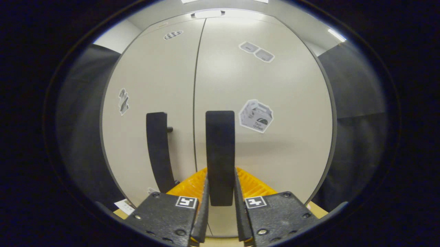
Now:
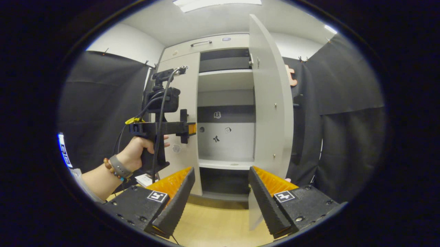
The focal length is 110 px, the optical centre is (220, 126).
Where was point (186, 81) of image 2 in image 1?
[172, 50]
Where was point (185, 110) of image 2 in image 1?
[163, 114]
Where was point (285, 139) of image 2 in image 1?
moved
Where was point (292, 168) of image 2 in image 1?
hidden
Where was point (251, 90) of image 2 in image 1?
hidden
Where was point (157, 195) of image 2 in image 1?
on the gripper
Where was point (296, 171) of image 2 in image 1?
hidden
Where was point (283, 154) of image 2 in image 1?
moved
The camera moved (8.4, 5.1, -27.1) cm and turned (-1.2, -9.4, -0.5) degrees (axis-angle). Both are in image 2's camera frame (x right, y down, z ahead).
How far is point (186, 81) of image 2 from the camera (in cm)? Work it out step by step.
Match in image 1: (172, 50)
Lens distortion: too large to triangulate
Depth by eye ~ 42.9 cm
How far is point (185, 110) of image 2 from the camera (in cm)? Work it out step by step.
Match in image 1: (163, 114)
Lens distortion: too large to triangulate
Depth by eye ~ 39.3 cm
